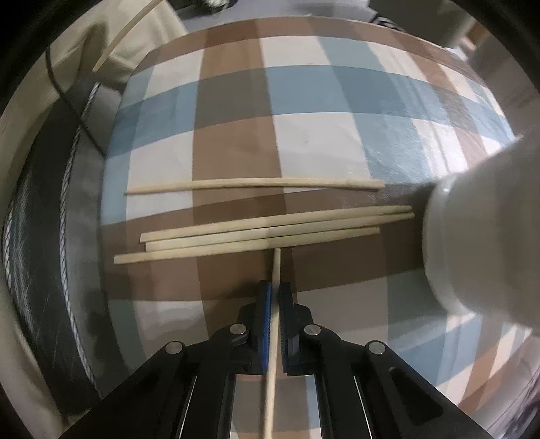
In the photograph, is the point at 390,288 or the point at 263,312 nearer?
the point at 263,312

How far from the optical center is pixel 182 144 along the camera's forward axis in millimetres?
129

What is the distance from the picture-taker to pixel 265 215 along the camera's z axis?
4.86 inches

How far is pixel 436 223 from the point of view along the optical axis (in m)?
0.084

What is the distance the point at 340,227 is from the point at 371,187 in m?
0.036

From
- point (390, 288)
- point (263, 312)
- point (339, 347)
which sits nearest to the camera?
point (339, 347)

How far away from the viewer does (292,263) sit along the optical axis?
121 millimetres

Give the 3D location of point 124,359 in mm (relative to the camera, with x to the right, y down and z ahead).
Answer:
(-126, 105, 116)

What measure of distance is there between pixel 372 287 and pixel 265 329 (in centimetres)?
7.6

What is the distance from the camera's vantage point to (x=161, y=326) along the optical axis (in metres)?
0.118

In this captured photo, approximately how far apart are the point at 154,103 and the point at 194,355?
192 millimetres

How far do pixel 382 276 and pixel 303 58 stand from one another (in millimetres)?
191

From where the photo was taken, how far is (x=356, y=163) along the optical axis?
0.126 meters

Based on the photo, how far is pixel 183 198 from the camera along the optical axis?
125mm

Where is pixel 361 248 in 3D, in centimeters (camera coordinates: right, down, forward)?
(5.3, 0.9, 12.1)

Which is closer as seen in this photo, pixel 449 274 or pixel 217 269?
pixel 449 274

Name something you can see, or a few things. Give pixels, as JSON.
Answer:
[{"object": "holder", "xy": [479, 243]}]

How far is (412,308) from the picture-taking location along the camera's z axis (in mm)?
116
